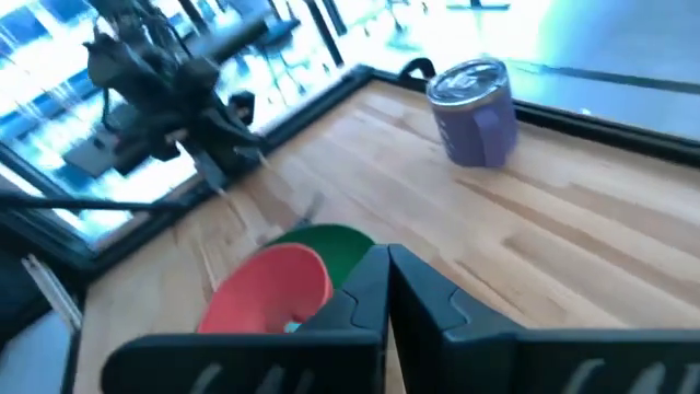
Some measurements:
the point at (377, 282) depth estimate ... 78 millimeters
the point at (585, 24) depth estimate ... 2191 millimeters
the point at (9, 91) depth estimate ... 2811 millimeters
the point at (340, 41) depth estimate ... 3432 millimeters
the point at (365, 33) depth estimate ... 3501 millimeters
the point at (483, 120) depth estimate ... 416 millimeters
